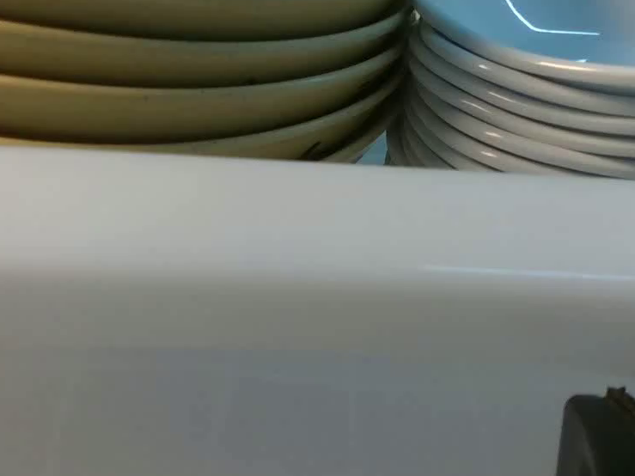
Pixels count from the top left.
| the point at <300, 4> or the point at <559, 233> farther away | the point at <300, 4> |
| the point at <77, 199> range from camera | 126 mm |
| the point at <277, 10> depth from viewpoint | 187 mm |
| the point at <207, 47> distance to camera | 184 mm |
